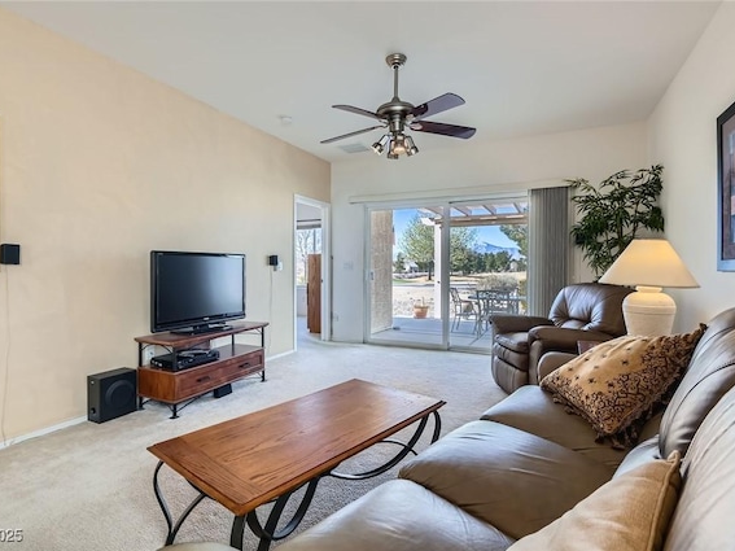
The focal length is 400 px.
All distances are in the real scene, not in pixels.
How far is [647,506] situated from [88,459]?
8.93ft

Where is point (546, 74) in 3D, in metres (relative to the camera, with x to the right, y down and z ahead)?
(1.48, -1.67, 3.30)

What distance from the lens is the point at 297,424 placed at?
1.81 m

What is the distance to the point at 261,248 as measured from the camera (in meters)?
4.66

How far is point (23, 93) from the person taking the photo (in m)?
2.57

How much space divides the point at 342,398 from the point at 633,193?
3.77 meters

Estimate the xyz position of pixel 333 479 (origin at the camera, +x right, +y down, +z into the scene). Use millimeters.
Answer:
(-179, 1077, 2100)

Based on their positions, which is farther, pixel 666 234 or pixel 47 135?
pixel 666 234

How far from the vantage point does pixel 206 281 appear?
3587mm

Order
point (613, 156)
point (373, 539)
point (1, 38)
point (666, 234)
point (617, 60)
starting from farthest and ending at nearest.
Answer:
point (613, 156) → point (666, 234) → point (617, 60) → point (1, 38) → point (373, 539)

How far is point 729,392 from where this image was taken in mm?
894

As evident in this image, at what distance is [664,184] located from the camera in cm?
379

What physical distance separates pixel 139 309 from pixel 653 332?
3.76m

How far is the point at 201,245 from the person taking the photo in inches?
153

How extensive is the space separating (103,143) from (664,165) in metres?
4.87

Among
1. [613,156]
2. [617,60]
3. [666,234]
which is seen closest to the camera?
[617,60]

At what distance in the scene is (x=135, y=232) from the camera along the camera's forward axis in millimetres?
3276

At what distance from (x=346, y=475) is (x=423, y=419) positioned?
50 centimetres

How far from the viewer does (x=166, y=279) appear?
3.23 m

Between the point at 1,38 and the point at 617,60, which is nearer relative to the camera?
the point at 1,38

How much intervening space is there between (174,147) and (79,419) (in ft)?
7.74

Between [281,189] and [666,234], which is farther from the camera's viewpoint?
[281,189]

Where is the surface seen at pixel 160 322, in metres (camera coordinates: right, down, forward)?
(-1.67, 0.38, 3.19)
